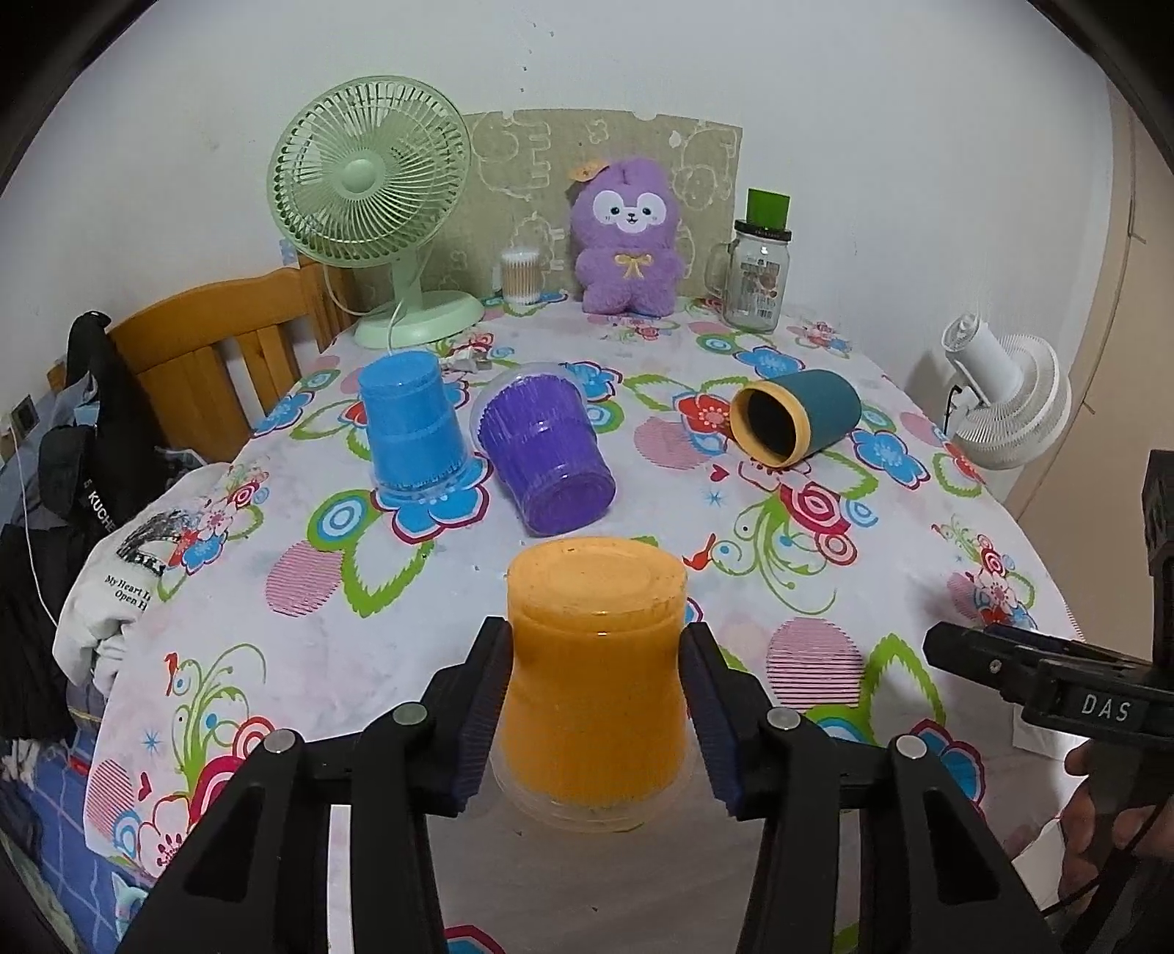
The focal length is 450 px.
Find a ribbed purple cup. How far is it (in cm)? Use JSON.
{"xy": [546, 456], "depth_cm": 23.0}
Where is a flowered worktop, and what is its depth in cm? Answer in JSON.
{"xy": [843, 558], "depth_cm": 24.7}
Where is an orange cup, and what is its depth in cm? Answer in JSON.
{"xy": [596, 682], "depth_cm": 10.6}
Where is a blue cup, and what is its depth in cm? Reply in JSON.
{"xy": [412, 428], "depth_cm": 25.5}
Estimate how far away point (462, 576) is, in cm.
23.7
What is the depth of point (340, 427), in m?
0.348
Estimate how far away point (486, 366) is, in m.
0.417
